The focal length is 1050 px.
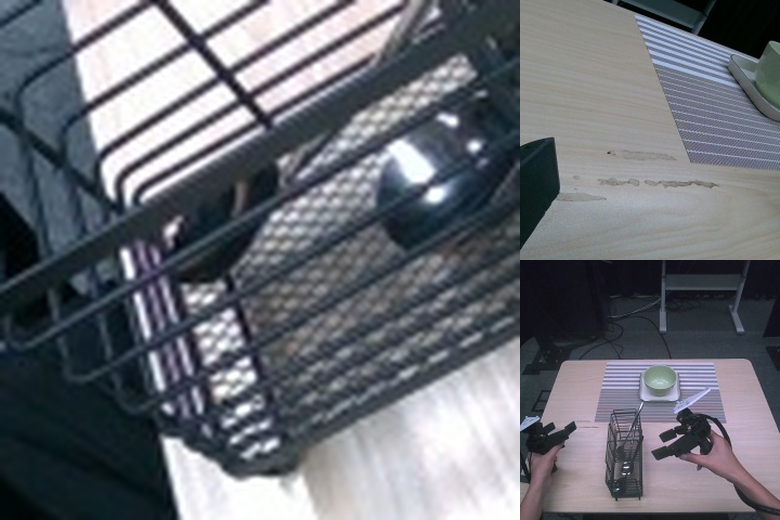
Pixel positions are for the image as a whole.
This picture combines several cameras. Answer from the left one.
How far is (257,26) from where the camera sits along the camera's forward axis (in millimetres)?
342

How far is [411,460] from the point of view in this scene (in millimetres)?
264

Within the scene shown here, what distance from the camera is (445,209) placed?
24.4 cm

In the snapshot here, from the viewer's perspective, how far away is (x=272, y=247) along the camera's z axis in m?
0.29

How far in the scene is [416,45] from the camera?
0.15 metres

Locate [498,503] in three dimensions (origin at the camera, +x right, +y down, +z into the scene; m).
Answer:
(0.055, 0.055, 0.251)

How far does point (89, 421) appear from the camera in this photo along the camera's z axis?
41.7 centimetres

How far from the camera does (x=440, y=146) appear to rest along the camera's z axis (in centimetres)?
24.3

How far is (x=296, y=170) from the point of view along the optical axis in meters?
0.28

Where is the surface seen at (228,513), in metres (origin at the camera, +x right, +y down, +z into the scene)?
(-0.008, 0.065, 0.281)
